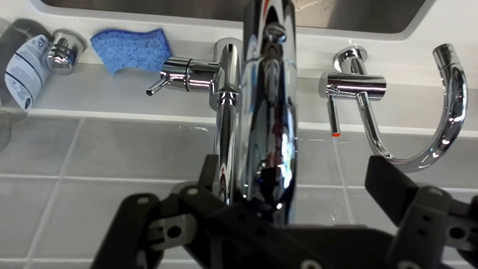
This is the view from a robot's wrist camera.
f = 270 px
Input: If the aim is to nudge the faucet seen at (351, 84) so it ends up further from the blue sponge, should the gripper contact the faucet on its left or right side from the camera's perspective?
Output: left
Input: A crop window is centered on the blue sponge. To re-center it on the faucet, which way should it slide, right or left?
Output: right
